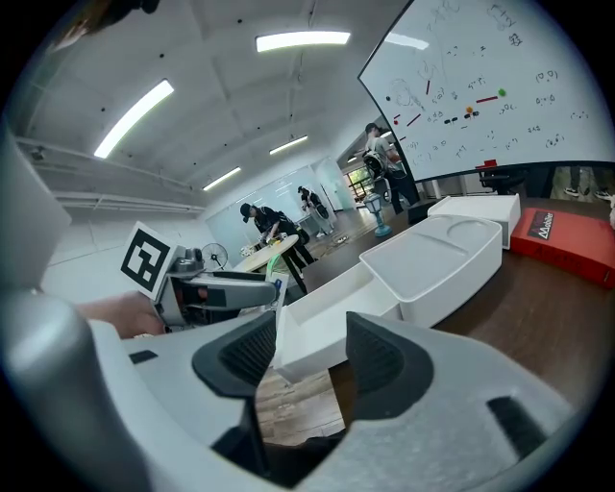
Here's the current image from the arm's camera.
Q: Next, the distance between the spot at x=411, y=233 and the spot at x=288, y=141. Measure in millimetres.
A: approx. 4660 millimetres
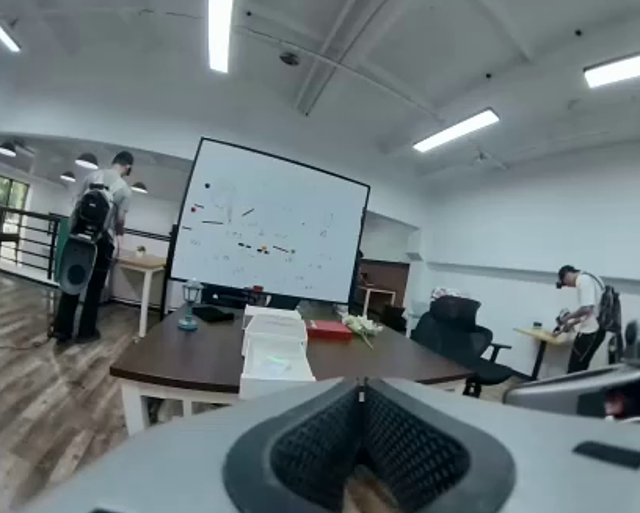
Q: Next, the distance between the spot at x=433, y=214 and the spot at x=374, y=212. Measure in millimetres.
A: approx. 1316 millimetres
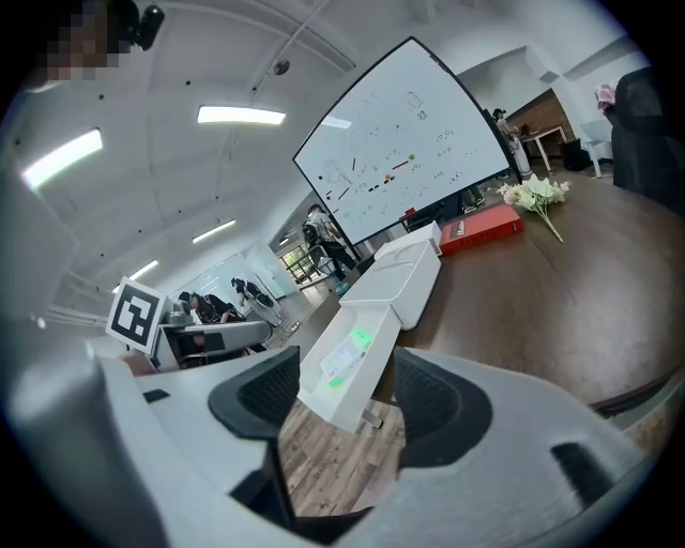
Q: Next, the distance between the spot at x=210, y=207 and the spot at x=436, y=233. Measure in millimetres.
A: approx. 5165 millimetres
